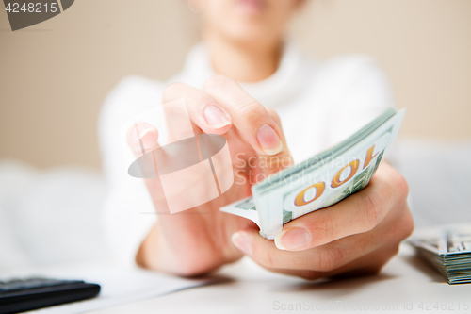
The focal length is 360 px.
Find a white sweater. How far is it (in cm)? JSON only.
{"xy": [285, 91], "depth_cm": 50.3}
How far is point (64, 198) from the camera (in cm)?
63.2
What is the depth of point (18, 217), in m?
0.564
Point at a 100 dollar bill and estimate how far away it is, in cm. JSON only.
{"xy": [320, 178], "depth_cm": 17.7}
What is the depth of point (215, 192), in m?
0.266
